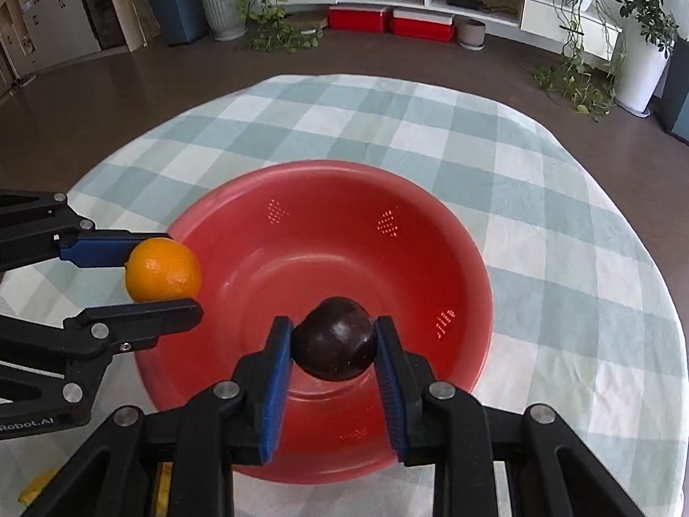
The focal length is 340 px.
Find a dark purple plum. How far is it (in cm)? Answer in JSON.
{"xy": [335, 342], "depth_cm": 10.4}
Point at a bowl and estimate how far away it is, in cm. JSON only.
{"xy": [285, 237], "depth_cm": 24.3}
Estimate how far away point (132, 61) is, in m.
2.018
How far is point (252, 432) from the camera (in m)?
0.069
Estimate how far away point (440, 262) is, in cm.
18.8
